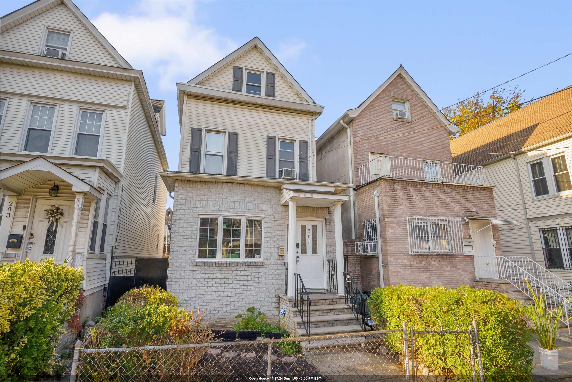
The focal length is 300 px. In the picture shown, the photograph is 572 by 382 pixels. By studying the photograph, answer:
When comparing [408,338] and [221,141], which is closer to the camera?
[408,338]

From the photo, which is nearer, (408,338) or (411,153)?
(408,338)

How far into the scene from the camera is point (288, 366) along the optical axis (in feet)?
18.7

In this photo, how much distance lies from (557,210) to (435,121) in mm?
5874

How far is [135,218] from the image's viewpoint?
40.0 feet

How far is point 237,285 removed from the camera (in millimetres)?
8750

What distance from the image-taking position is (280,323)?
8484 mm

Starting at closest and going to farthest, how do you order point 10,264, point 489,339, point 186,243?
point 10,264 < point 489,339 < point 186,243

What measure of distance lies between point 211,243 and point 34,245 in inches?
183

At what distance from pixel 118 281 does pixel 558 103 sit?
19.9 meters

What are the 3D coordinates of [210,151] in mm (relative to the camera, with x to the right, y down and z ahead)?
(-2534, -1322, 9922)

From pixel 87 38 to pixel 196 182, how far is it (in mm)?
6403

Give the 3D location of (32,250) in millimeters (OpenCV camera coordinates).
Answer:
(-6822, 1595, 7988)

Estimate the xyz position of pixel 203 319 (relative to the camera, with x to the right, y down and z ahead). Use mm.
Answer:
(-2330, 3647, 8438)

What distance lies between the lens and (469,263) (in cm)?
1062

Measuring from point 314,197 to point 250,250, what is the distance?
258 centimetres

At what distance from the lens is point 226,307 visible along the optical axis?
8.54 metres

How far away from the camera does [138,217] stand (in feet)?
41.7

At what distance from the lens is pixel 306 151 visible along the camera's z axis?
10.8 m

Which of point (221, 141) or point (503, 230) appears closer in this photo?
point (221, 141)

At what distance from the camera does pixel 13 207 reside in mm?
8008

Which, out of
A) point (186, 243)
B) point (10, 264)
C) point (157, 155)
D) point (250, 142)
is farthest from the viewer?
point (157, 155)

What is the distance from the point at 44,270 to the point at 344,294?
6.94 meters
